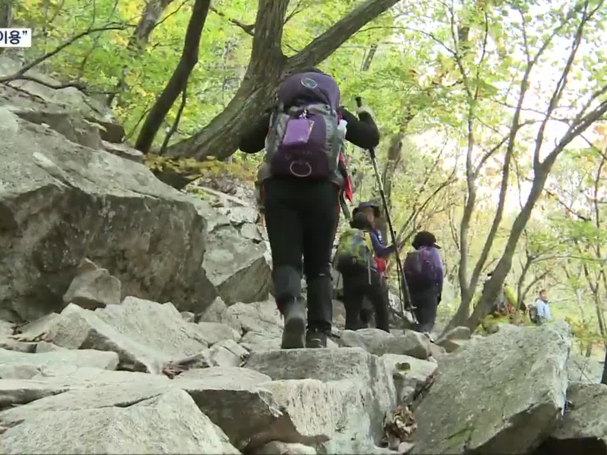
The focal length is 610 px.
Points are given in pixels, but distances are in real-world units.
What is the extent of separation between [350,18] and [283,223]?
16.5ft

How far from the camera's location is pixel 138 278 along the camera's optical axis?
239 inches

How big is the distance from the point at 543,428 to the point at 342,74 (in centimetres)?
1126

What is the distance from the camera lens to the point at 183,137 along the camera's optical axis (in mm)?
11654

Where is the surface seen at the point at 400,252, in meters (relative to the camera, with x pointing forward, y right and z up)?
(17.67, 2.78, -0.72)

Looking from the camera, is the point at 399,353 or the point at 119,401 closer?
the point at 119,401

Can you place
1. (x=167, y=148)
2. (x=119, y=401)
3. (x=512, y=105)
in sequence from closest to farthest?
(x=119, y=401) → (x=167, y=148) → (x=512, y=105)

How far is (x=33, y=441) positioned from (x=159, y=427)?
47 centimetres

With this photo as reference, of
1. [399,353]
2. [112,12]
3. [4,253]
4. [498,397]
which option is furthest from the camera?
[112,12]

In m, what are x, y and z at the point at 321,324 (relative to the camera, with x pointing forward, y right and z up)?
(4.68, 0.14, -0.74)

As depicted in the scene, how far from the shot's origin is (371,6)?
8.55 meters

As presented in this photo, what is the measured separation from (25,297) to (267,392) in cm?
301

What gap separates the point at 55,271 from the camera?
514 centimetres

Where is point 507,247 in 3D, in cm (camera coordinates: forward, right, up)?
(827, 273, -27)

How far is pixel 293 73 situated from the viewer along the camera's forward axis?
500 cm

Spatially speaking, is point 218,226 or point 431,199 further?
point 431,199

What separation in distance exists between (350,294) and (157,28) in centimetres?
624

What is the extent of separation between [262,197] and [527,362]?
216 cm

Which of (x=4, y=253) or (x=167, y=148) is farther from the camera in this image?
(x=167, y=148)

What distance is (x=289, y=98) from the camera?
15.0ft

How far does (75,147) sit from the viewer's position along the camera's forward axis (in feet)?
19.1

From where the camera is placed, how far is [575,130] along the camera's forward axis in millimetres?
8239

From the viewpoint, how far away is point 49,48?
714cm
